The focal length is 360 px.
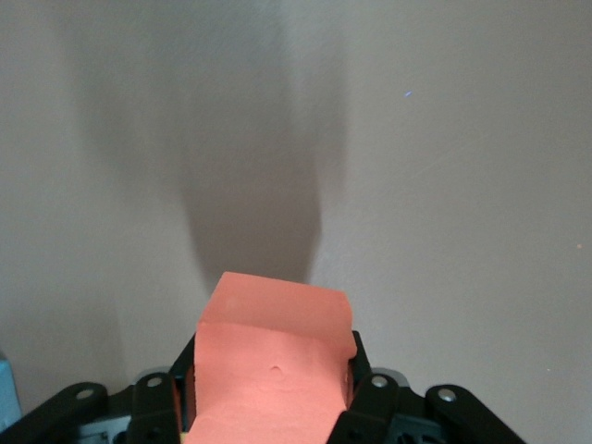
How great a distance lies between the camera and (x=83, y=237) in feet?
0.688

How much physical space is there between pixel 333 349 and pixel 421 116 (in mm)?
144

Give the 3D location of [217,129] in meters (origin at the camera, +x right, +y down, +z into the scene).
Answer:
(-0.045, -0.053, 0.198)

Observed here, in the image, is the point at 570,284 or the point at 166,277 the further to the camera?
the point at 570,284

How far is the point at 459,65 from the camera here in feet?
0.649

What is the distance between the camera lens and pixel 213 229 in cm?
21.5

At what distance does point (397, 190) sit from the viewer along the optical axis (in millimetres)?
216

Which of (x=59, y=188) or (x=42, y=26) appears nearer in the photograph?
(x=42, y=26)

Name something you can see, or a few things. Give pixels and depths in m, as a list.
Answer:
- orange block [274, 362]: 0.127 m

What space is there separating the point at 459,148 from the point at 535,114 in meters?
0.048

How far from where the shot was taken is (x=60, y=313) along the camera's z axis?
0.731 ft

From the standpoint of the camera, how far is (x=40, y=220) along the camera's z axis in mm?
205

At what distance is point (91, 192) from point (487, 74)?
0.235 m

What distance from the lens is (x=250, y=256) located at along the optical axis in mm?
221

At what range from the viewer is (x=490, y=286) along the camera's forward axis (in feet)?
0.793

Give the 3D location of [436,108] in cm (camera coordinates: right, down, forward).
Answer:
(7.8, -6.7, 20.4)

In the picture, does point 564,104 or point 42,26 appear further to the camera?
point 564,104

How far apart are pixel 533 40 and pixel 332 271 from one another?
17.4cm
